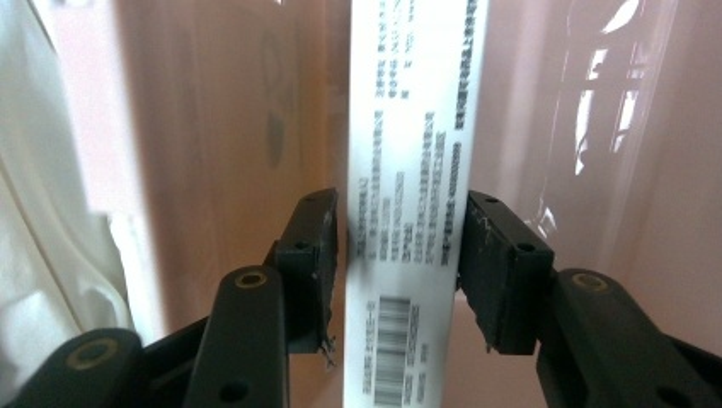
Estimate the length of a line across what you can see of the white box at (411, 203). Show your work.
True size ≈ 2.5 cm
Opposite edges: (349, 201), (466, 205)
Size in pixels = √((466 - 349)² + (205 - 201)²) = 117 px
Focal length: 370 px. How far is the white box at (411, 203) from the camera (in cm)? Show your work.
Depth = focal length × true size / size in pixels = 370 × 2.5 / 117 = 7.9 cm
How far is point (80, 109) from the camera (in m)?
0.180
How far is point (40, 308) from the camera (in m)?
0.192
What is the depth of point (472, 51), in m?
0.070
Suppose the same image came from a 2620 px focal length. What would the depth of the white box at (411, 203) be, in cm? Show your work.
Depth = focal length × true size / size in pixels = 2620 × 2.5 / 117 = 56.0 cm
